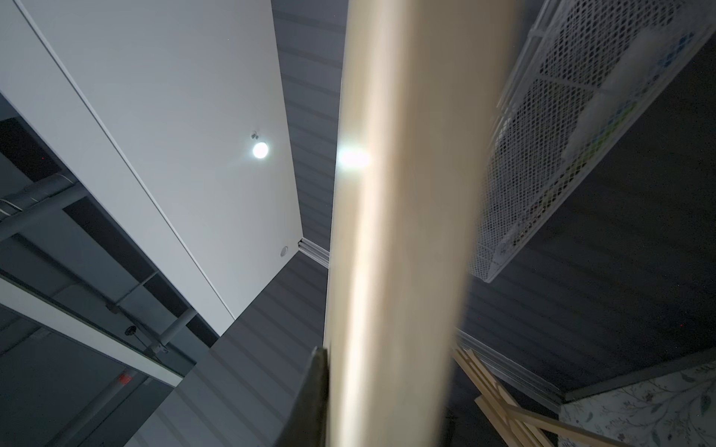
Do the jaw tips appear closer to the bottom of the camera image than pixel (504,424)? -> no
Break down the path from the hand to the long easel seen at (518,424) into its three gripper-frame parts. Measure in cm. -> 25.6 cm right; 33.5 cm down; 14.6 cm forward
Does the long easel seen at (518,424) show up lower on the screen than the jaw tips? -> yes
